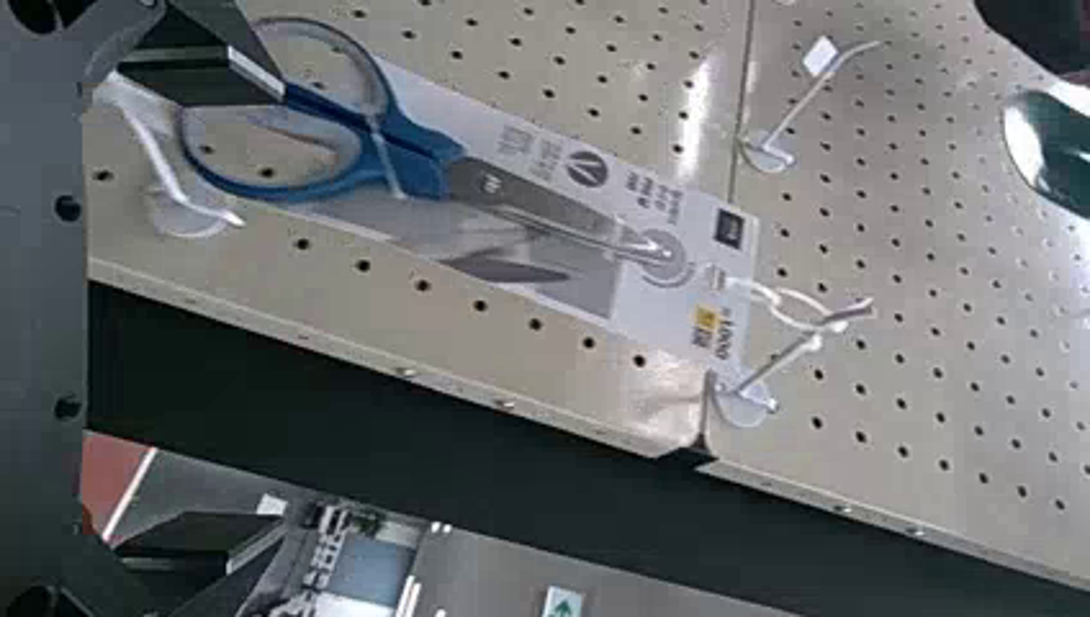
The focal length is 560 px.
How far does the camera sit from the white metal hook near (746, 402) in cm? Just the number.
29.8

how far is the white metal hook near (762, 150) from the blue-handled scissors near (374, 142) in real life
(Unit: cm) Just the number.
27.4

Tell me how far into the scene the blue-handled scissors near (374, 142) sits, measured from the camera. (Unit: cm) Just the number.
18.5

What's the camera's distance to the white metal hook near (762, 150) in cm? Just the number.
36.9

